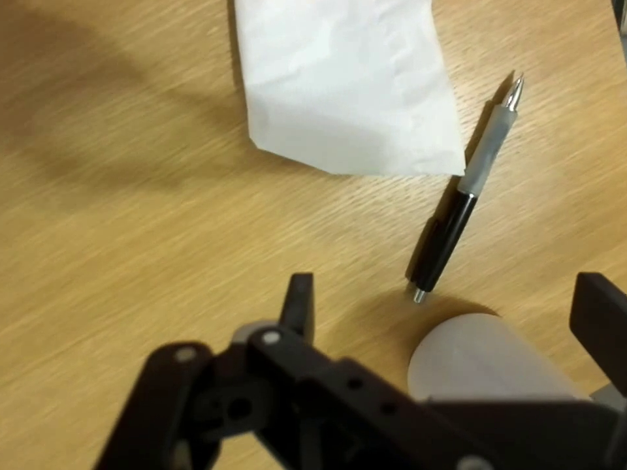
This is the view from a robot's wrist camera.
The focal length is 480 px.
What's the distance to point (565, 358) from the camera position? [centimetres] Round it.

About 34 cm

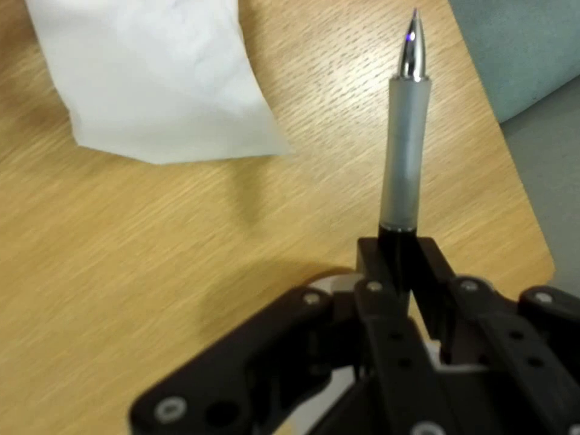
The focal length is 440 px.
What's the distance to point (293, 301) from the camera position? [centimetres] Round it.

About 12 cm

